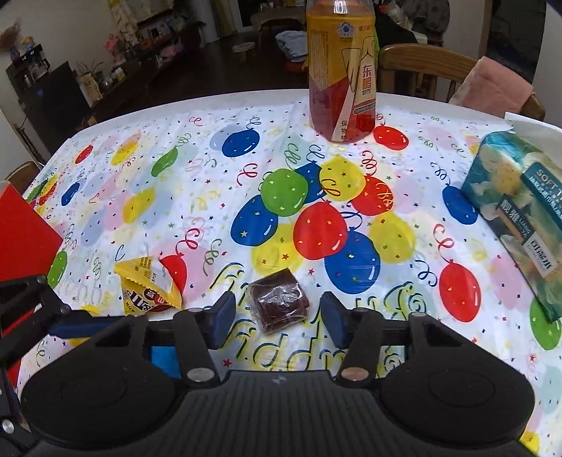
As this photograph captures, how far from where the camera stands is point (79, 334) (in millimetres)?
114

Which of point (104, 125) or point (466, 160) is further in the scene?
point (104, 125)

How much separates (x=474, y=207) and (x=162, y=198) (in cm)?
30.6

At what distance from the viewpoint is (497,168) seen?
0.149 m

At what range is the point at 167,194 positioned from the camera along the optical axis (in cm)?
25.3

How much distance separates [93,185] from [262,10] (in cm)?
386.2

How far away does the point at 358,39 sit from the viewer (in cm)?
17.1

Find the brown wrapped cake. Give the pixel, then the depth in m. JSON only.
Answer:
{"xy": [279, 303], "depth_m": 0.153}

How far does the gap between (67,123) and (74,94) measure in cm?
26.8

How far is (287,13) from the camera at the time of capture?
7.798ft

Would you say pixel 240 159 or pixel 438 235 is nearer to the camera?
pixel 438 235

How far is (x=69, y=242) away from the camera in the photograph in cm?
24.1

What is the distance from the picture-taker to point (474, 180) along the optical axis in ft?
0.593

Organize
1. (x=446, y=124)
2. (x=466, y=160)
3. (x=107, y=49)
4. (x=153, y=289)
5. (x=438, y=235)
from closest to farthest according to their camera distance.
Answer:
1. (x=153, y=289)
2. (x=438, y=235)
3. (x=466, y=160)
4. (x=446, y=124)
5. (x=107, y=49)

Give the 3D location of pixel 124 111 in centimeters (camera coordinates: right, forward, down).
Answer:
(-159.8, 219.0, -129.0)

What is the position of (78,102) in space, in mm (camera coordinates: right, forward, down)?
(-1695, 1538, -1124)

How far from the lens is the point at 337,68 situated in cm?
19.6
